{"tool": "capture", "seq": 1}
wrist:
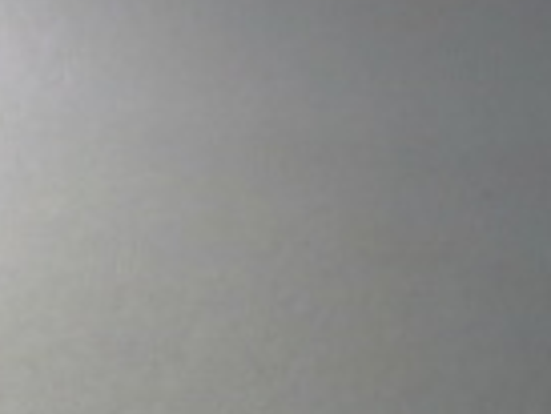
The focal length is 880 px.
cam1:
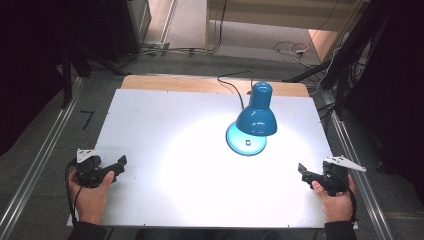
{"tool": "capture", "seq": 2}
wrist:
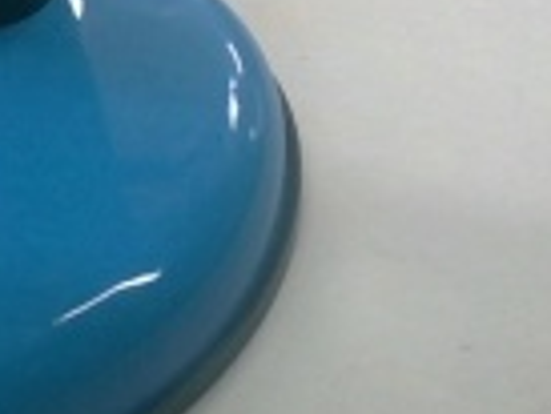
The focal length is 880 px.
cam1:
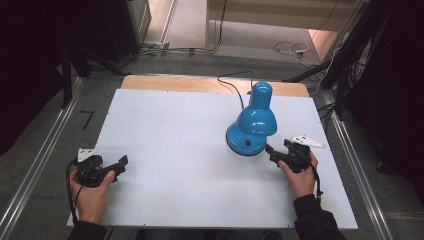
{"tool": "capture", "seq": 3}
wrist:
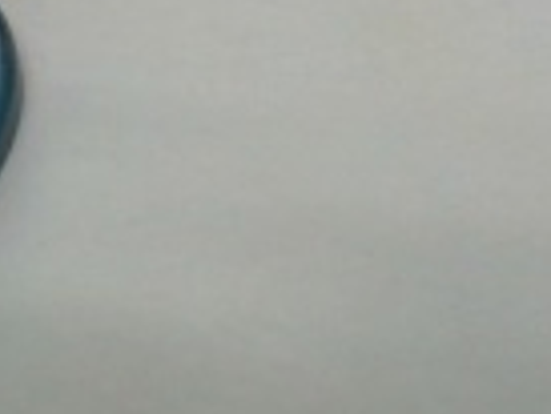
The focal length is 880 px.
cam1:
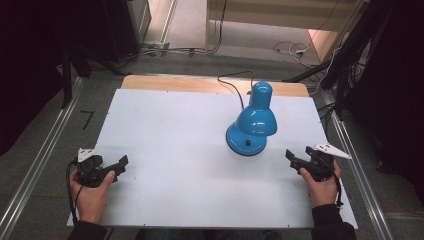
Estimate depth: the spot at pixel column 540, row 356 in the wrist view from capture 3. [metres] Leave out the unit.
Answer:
0.155
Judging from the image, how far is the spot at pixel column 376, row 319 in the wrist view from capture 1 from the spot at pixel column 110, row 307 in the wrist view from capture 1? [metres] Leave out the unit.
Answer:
0.045
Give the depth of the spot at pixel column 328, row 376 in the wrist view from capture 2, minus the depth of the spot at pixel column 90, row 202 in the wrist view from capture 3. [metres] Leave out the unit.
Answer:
-0.037
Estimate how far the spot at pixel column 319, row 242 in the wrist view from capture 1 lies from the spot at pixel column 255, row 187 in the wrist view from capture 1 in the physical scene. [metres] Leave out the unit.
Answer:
0.017
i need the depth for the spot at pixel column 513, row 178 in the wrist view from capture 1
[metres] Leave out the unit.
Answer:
0.167
